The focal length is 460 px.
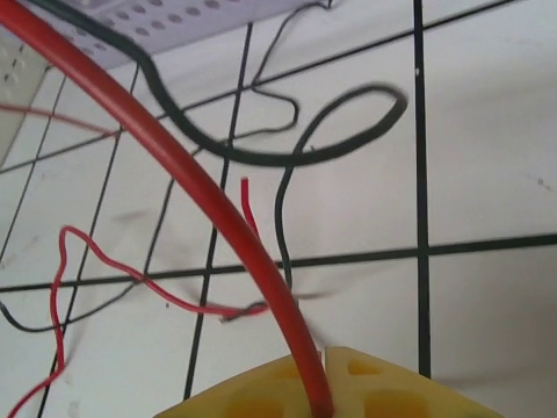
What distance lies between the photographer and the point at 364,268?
16.6 centimetres

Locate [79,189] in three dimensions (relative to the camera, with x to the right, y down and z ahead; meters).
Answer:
(-0.128, -0.012, 0.306)

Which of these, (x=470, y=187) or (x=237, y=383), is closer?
(x=237, y=383)

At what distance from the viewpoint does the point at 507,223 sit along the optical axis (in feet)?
0.465

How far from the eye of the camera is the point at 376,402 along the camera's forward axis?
70 millimetres

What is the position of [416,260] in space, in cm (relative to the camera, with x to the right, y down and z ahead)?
(4.8, 1.8, 15.5)

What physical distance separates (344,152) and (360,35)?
6.3 centimetres

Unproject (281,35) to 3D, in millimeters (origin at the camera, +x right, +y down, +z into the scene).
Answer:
(2, -93, 246)

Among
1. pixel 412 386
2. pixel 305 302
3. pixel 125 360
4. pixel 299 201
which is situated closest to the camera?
pixel 412 386

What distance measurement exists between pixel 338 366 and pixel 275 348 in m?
0.099

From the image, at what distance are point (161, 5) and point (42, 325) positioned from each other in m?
0.193

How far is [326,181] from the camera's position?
19.0cm

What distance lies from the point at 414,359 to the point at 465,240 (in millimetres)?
42

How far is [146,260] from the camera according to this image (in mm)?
239

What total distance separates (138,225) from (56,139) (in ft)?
0.480

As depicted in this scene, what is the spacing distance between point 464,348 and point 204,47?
0.229m

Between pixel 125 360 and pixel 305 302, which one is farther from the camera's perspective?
pixel 125 360

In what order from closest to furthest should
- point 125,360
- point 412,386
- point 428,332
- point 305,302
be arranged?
point 412,386
point 428,332
point 305,302
point 125,360

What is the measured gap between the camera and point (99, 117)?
0.328 meters

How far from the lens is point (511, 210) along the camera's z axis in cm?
14.2

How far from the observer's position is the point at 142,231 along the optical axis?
25.0 cm

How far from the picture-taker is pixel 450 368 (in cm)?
13.6

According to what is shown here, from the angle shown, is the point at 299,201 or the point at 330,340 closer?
the point at 330,340
